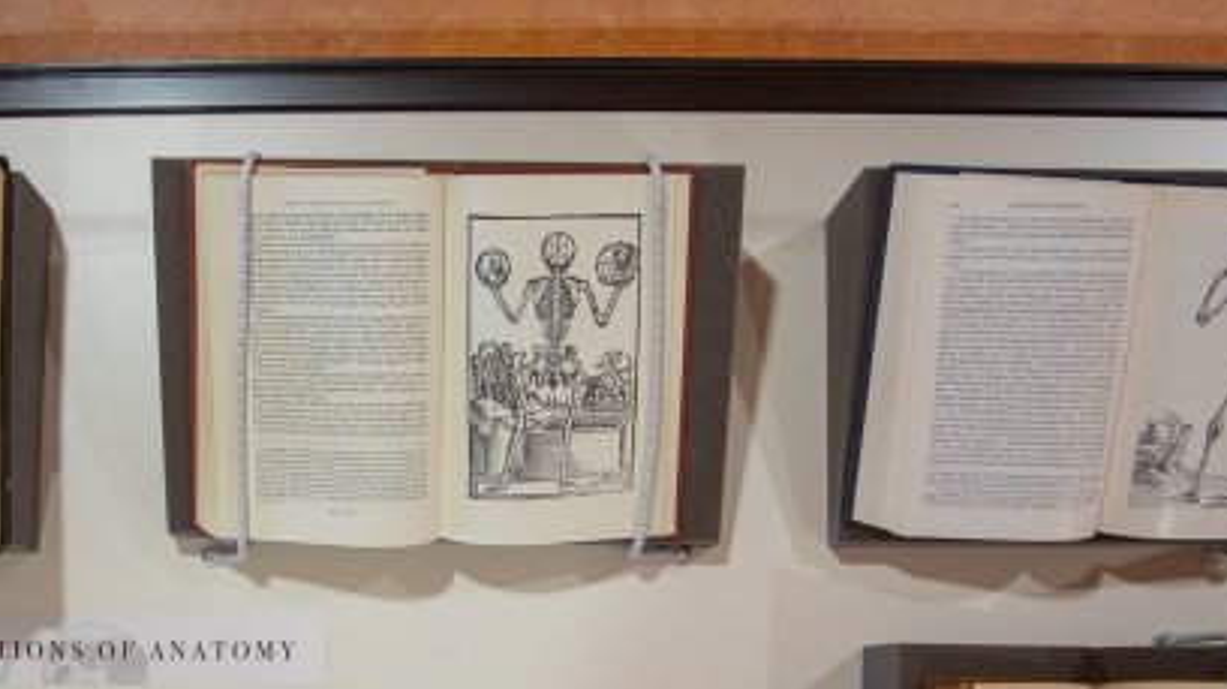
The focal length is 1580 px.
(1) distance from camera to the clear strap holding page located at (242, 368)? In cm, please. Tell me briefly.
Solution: Around 90.4 cm.
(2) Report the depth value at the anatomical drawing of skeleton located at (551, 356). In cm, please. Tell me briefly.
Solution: Maybe 90.9 cm.
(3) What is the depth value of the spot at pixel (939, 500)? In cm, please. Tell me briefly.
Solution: Estimated at 91.4 cm.
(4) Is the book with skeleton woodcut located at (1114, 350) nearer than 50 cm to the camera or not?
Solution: no
